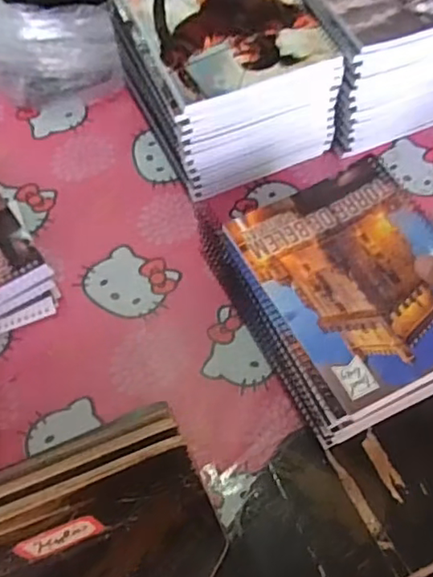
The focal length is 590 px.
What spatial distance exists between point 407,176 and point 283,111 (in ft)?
0.49

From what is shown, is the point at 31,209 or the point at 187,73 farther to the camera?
the point at 31,209

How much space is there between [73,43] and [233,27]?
0.20 metres

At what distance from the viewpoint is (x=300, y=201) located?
1.700 ft

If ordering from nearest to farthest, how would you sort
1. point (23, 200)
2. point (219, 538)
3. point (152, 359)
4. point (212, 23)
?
point (219, 538) → point (152, 359) → point (212, 23) → point (23, 200)

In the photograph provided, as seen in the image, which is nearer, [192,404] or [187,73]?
[192,404]

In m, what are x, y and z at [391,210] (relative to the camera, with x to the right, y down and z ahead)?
(0.146, -0.062, 0.496)

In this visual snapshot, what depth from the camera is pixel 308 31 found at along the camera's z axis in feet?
1.90

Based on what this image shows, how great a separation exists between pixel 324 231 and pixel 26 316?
0.930 feet

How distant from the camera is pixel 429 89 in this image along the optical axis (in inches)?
25.00

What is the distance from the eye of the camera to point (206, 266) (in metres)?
0.58

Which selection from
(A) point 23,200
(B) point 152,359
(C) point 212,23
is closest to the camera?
(B) point 152,359

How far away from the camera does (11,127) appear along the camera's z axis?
73.2 centimetres

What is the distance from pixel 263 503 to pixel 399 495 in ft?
0.36

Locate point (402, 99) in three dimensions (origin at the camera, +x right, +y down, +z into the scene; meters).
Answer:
(0.191, -0.187, 0.628)

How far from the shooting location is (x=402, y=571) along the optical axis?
0.41 m

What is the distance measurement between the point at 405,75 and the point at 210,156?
0.673 feet

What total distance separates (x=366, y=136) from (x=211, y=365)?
30.1cm

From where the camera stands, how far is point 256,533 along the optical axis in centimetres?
43.6

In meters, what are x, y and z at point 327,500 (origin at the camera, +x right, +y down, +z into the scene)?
(0.088, 0.169, 0.443)

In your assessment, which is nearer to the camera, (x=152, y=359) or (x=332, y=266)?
(x=332, y=266)

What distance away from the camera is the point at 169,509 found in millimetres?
442

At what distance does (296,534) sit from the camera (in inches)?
16.98
